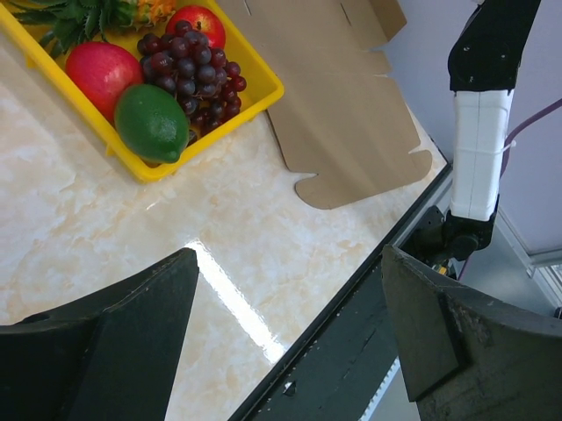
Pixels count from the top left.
Let me know the depth of the yellow fruit tray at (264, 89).
=> 491 millimeters
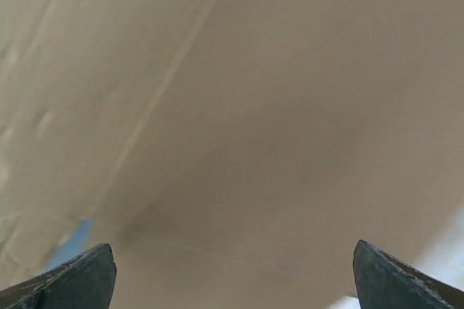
Let me know the depth of the cardboard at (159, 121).
=> 144 millimeters
